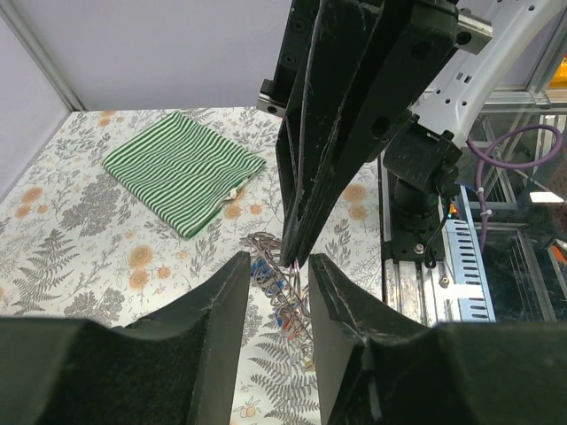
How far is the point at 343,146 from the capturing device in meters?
0.149

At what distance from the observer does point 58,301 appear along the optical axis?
1.664 ft

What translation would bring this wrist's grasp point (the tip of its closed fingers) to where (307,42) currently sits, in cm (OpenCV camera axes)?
(1.4, -9.5, 0.1)

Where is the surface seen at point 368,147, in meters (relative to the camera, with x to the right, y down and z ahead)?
(0.036, -0.030, 0.149)

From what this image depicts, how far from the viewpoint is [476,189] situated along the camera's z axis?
20.95 inches

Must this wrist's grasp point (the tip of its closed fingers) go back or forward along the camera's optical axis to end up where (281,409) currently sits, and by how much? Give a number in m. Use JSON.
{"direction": "forward", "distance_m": 0.240}

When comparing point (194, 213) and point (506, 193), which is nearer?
point (194, 213)

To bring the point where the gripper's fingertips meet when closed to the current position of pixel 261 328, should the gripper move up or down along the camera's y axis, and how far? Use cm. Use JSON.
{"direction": "down", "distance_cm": 12.7}

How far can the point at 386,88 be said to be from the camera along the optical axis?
0.440 ft

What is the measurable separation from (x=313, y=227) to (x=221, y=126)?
1.962ft

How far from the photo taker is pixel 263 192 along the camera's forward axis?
58.9cm

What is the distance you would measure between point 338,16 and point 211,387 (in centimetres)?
12.1

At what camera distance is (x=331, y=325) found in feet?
0.269

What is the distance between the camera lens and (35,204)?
637 mm

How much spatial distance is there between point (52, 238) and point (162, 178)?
209 mm

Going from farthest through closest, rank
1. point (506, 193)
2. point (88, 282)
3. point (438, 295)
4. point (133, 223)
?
point (506, 193), point (133, 223), point (88, 282), point (438, 295)

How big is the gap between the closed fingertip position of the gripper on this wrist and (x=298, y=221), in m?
0.024

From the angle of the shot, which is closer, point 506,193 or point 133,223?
point 133,223

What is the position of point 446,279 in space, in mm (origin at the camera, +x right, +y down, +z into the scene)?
(213, 83, 455)

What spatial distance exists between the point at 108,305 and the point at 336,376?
0.505 metres

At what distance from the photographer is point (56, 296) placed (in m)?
0.513

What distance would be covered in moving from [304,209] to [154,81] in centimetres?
75.3

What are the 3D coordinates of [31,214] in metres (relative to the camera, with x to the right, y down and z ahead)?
(-0.466, -0.004, 0.624)

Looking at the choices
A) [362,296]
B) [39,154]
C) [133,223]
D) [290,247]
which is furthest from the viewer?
[39,154]

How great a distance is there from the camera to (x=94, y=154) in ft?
2.318

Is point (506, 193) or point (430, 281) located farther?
point (506, 193)

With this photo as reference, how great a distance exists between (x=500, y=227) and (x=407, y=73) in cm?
107.2
